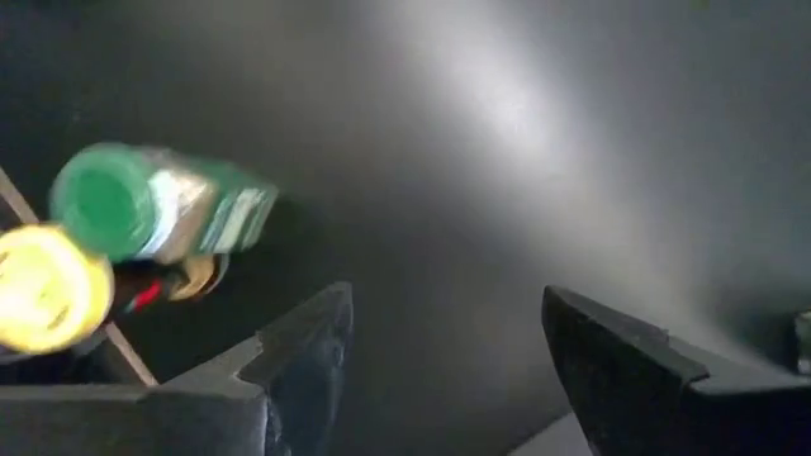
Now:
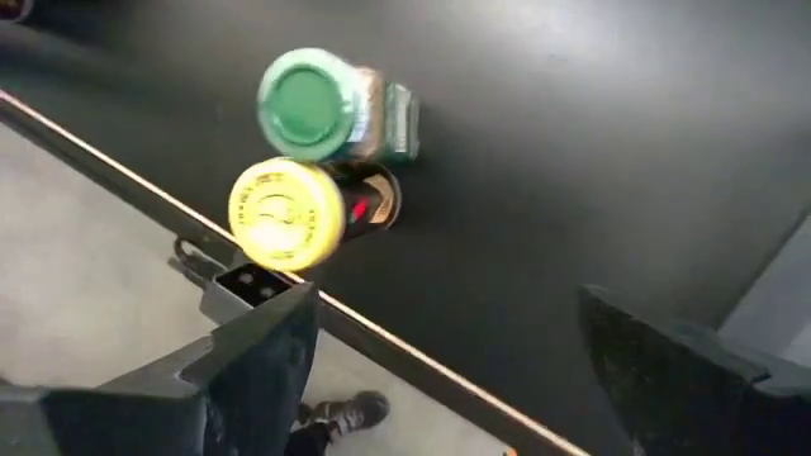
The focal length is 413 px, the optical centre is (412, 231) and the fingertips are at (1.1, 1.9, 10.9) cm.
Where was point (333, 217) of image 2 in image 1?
[98, 304]
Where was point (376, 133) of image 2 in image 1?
[185, 242]
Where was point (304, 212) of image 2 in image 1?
[63, 294]
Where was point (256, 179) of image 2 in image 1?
[24, 246]
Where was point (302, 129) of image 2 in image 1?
[94, 221]
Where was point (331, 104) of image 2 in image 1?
[129, 214]
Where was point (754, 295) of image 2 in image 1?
out of view
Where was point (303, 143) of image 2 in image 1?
[97, 234]
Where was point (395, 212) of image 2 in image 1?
[213, 285]
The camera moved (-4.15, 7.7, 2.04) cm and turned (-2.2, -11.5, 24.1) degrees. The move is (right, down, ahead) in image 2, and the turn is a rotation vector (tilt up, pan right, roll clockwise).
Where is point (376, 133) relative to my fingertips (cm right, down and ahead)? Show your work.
Match in image 1: (185, 242)
Lens distortion: small
Without the rotation = (185, 242) rotated by (2.2, 11.5, -24.1) degrees = (300, 294)
Parallax in y = 294 − 133 = 161 px
Pixels from centre = 294 − 231 = 63 px
Depth = (focal length × move down − pixels from centre × move ahead) ÷ parallax = (413 × 7.7 − 63 × 2.04) ÷ 161 = (3180.1 − 128.52) ÷ 161 = 3051.58 ÷ 161 = 19.0 cm
Right of the camera = (x − centre x) × depth ÷ focal length = (376 − 412) × 19.0 ÷ 413 = -1.7 cm
Down from the camera = (y − centre y) × depth ÷ focal length = (133 − 231) × 19.0 ÷ 413 = -4.5 cm
Offset = (right, down, depth) − fingertips = (-1.7, -4.5, 19.0) − (1.1, 1.9, 10.9) = (-2.8, -6.4, 8.1) cm
Between the fingers? no
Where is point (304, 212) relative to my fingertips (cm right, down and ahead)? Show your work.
Match in image 1: (63, 294)
Lens distortion: small
Without the rotation = (63, 294) rotated by (2.2, 11.5, -24.1) degrees = (230, 375)
Parallax in y = 375 − 212 = 163 px
Pixels from centre = 375 − 231 = 144 px
Depth = (focal length × move down − pixels from centre × move ahead) ÷ parallax = (413 × 7.7 − 144 × 2.04) ÷ 163 = (3180.1 − 293.76) ÷ 163 = 2886.34 ÷ 163 = 17.7 cm
Right of the camera = (x − centre x) × depth ÷ focal length = (304 − 412) × 17.7 ÷ 413 = -4.6 cm
Down from the camera = (y − centre y) × depth ÷ focal length = (212 − 231) × 17.7 ÷ 413 = -0.8 cm
Offset = (right, down, depth) − fingertips = (-4.6, -0.8, 17.7) − (1.1, 1.9, 10.9) = (-5.7, -2.7, 6.8) cm
Between the fingers? no
